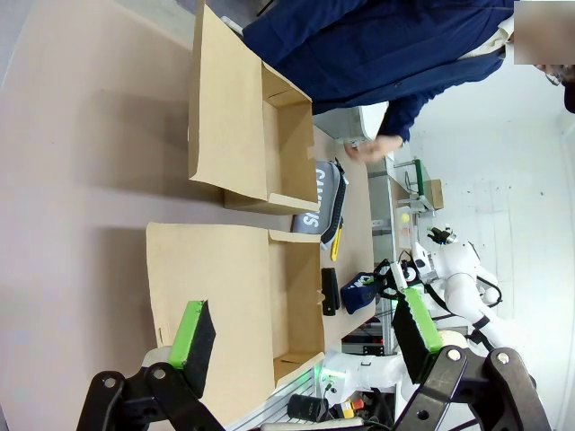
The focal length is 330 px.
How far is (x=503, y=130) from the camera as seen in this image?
2890 mm

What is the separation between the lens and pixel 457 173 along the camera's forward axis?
3.14 metres

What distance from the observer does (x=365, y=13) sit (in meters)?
0.61

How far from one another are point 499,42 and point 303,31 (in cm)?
47.7

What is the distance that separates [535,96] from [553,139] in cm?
61.7

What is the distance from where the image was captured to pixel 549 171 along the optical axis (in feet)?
8.50

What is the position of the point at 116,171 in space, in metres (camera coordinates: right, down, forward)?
(-0.207, -0.059, 0.355)

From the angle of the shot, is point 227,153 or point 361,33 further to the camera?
point 361,33

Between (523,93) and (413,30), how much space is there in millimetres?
2737

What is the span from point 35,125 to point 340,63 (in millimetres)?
655

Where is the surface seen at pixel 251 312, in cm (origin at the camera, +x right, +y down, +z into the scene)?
(-4.8, 12.1, 41.8)

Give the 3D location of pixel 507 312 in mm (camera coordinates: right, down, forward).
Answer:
(2217, 935, 2673)

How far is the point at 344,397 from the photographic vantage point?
39.59 inches

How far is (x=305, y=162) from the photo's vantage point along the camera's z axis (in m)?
0.66

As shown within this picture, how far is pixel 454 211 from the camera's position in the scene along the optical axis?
10.264 ft

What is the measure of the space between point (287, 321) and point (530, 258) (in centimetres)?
314.0

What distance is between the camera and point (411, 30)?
59.3 centimetres

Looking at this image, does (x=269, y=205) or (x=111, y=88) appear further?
(x=269, y=205)

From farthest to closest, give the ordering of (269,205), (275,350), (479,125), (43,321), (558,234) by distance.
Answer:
(479,125), (558,234), (275,350), (269,205), (43,321)

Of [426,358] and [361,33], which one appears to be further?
[361,33]

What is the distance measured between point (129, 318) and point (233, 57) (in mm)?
368

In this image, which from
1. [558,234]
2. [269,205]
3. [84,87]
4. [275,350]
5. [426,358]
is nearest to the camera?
[426,358]

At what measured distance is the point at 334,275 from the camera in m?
0.81
